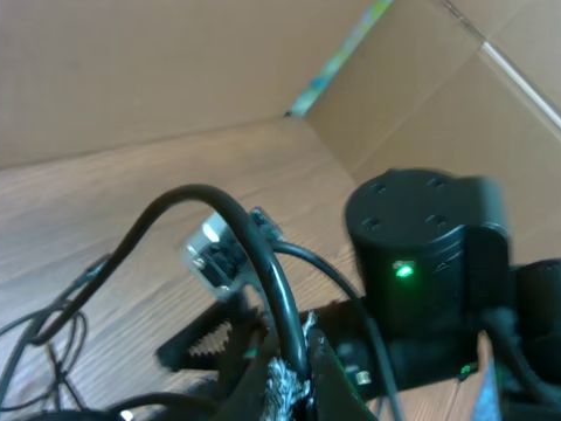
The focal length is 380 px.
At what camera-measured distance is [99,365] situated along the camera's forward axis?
47.9 cm

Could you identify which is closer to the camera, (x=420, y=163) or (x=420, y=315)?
(x=420, y=315)

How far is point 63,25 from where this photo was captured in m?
0.44

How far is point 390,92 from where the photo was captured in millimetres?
920

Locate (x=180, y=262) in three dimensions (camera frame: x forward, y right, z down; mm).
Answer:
(619, -159, 83)

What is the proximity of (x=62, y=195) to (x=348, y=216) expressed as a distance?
21.19 inches

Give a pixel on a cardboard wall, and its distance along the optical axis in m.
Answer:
(489, 129), 0.801 m

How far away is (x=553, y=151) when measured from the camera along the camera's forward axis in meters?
0.73

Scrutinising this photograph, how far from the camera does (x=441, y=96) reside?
2.778 feet

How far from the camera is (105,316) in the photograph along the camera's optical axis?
0.51 meters

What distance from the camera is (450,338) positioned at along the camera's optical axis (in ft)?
0.65

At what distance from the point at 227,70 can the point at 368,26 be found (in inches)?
15.84

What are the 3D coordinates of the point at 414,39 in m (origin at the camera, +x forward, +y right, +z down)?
(0.848, 0.307, -0.392)

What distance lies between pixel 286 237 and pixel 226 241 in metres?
0.58

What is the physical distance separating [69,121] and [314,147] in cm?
61.9

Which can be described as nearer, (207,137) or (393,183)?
(393,183)

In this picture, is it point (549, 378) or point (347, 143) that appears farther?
point (347, 143)

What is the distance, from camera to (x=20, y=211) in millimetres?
538
